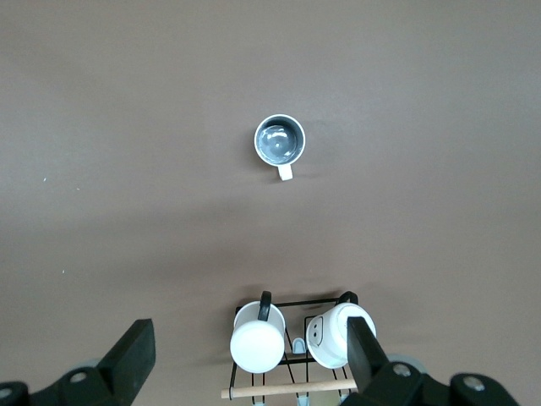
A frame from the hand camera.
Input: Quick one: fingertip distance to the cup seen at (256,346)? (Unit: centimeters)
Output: 37.3 centimeters
